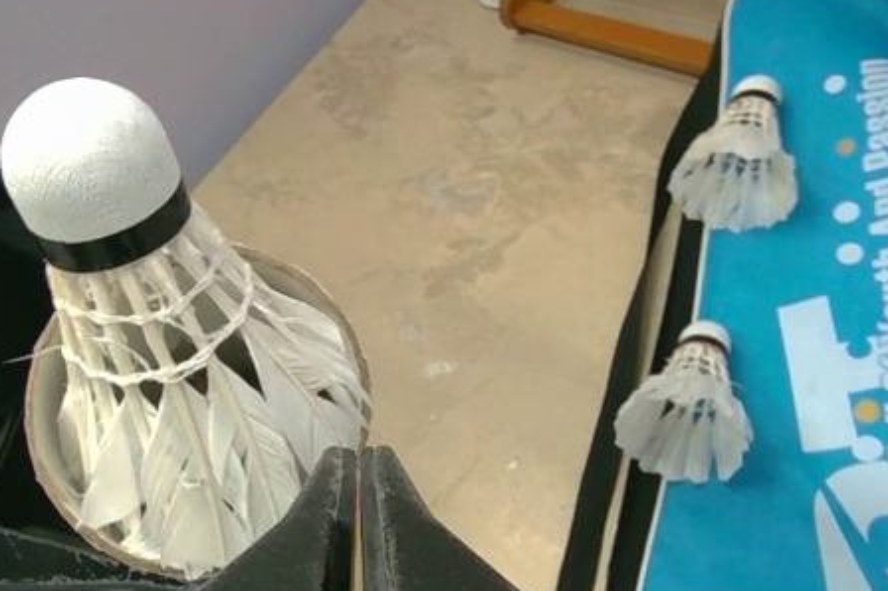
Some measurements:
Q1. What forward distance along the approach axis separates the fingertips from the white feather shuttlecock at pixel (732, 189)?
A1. 28.7 centimetres.

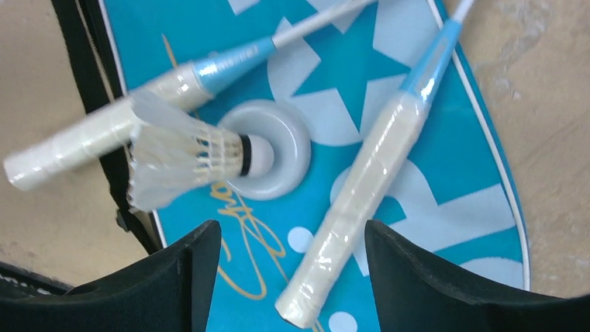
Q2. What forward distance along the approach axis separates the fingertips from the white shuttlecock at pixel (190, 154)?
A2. 4.4 centimetres.

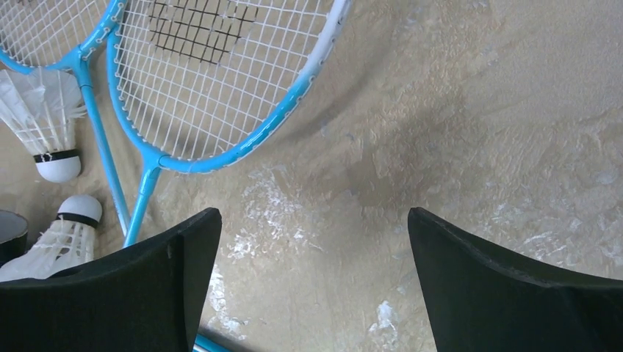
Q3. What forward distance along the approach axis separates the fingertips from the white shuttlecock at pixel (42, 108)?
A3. 9.2 centimetres.

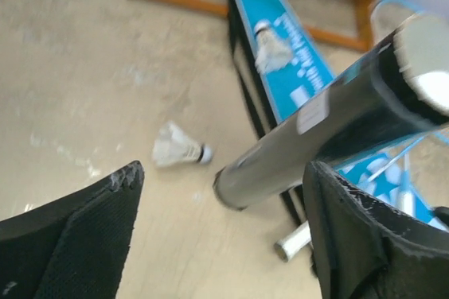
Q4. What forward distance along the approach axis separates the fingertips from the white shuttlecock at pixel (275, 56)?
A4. 37.1 centimetres.

